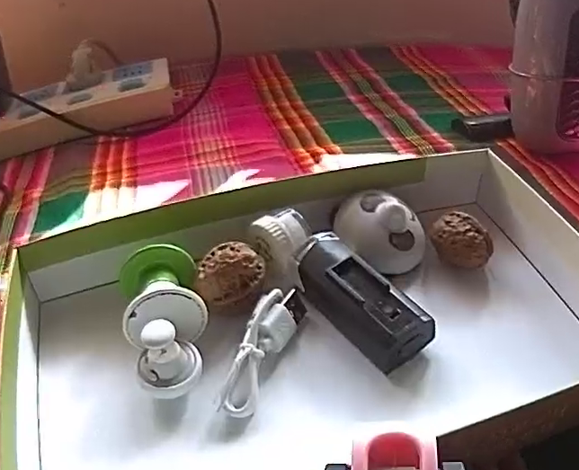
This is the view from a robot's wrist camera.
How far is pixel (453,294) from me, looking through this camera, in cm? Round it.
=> 24 cm, roughly.
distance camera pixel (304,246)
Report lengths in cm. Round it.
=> About 24 cm.
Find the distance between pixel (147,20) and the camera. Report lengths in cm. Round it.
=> Maybe 49 cm.
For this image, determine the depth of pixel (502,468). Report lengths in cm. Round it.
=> 17 cm.
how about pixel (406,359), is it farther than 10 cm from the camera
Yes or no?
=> Yes.
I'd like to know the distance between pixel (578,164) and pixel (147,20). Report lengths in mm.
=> It's about 391 mm.
